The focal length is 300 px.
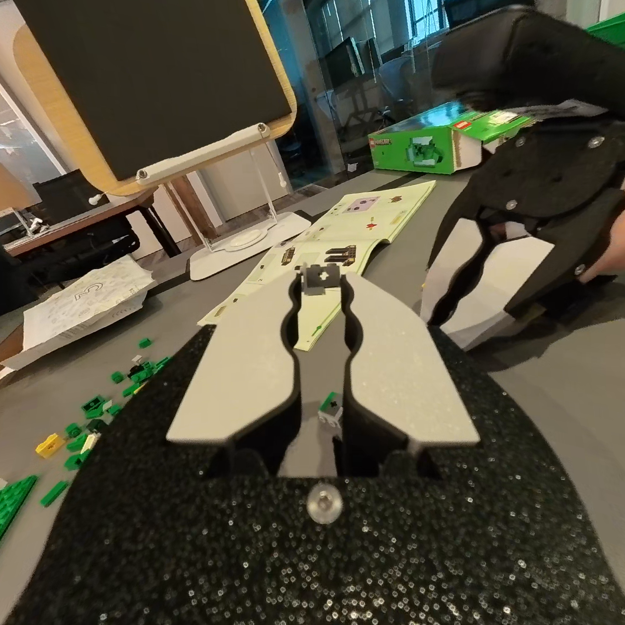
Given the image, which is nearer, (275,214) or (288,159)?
(275,214)

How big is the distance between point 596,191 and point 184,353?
0.190 meters

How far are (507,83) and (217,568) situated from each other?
169mm

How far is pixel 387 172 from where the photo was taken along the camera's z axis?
2.062ft

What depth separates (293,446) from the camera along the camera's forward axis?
0.195 metres

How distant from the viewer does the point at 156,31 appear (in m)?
0.407

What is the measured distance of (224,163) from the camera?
3499mm

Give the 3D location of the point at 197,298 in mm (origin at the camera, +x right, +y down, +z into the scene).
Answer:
(-165, -23, 431)

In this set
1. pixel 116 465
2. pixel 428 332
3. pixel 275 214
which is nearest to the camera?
pixel 116 465

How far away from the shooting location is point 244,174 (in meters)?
3.612

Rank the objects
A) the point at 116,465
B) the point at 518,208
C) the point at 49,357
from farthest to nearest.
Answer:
the point at 49,357 > the point at 518,208 > the point at 116,465

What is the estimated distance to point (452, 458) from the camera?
0.201 ft

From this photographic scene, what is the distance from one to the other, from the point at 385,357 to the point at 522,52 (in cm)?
12.6

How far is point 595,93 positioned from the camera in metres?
0.122

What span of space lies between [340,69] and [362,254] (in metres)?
5.584

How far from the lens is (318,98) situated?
3.476 m

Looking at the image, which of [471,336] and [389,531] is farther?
[471,336]

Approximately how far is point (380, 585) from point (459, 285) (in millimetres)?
183

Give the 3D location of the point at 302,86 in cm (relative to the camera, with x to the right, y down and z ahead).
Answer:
(-11.6, -277.4, 346.3)

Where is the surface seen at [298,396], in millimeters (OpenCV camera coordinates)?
(-3, 20, 74)

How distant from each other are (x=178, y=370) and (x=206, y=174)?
4009 millimetres

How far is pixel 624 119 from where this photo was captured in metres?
0.136

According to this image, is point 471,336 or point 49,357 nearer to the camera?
point 471,336
